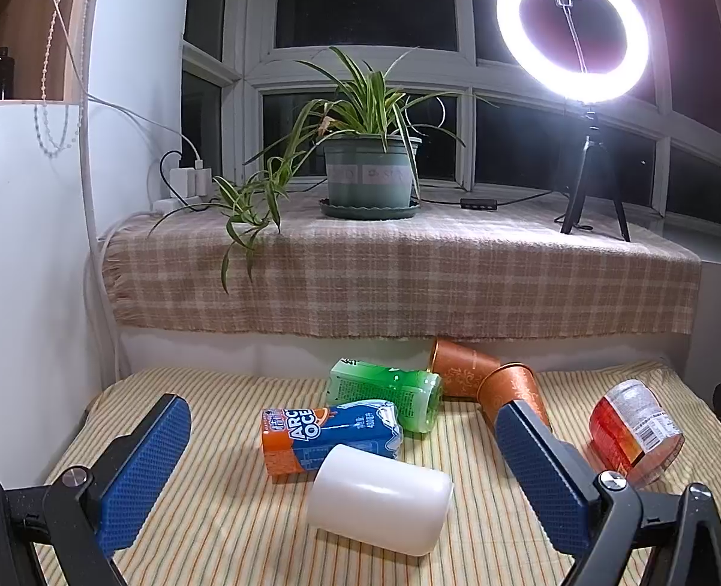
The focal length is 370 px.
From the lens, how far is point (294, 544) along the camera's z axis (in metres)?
0.240

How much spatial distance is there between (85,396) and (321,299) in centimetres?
36.0

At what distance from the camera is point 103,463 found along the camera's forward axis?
0.064 meters

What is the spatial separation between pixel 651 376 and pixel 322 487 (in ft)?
1.795

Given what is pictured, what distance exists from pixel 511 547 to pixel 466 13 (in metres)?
1.323

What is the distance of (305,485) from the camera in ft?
0.997

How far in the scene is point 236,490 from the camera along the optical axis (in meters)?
0.288

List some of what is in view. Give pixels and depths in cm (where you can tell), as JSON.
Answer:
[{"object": "green plastic bottle", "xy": [387, 396]}, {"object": "plain white plastic cup", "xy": [381, 507], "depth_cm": 22.1}, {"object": "orange-and-blue drink bottle", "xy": [330, 438]}]

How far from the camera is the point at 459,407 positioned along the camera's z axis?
0.424 metres

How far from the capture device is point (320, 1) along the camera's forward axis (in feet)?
3.065

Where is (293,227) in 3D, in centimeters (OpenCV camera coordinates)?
(-8.2, -8.2, 44.6)

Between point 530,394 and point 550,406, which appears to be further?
point 550,406

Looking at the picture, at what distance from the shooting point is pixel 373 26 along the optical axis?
0.965 m

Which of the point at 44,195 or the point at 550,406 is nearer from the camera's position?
the point at 44,195

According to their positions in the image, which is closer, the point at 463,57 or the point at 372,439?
the point at 372,439

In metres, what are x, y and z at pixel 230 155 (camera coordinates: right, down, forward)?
(-0.391, -0.424, 1.026)

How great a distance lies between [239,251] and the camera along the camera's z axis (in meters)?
0.418

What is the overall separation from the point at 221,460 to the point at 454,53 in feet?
3.971
